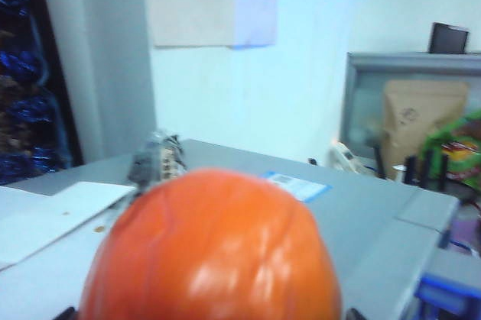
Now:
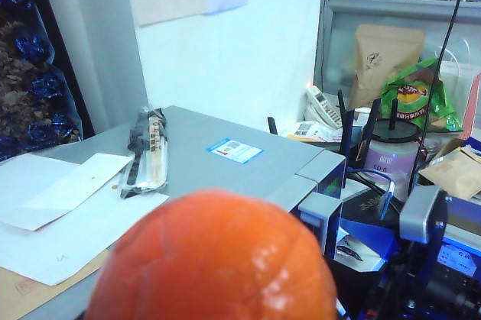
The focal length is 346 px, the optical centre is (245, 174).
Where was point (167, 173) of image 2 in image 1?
hidden
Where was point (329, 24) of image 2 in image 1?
[352, 83]
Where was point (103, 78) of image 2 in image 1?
[106, 116]
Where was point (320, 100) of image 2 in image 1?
[348, 157]
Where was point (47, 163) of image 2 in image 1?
[4, 194]
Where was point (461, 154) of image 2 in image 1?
out of view
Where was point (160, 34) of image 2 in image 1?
[180, 61]
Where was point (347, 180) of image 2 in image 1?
hidden
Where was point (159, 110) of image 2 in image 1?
[174, 137]
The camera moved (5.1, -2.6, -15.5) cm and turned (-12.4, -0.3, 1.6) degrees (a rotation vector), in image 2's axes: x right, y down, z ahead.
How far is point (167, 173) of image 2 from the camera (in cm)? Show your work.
Match in image 1: hidden, so can't triangulate
Estimated depth ≈ 40.7 cm
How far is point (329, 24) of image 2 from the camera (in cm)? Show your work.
Match in image 1: (352, 83)
Lens distortion: small
Without the rotation = (352, 83) rotated by (12.4, 0.3, -1.6) degrees = (360, -7)
Shift in x = 360 − 329 = 31 px
Pixels from centre = 360 − 245 = 115 px
Depth = (focal length × move right − pixels from centre × move ahead) / shift = (346 × 5.1 − 115 × (-15.5)) / 31 = (1764.6 − (-1782.5)) / 31 = 3547.1 / 31 = 114.4 cm
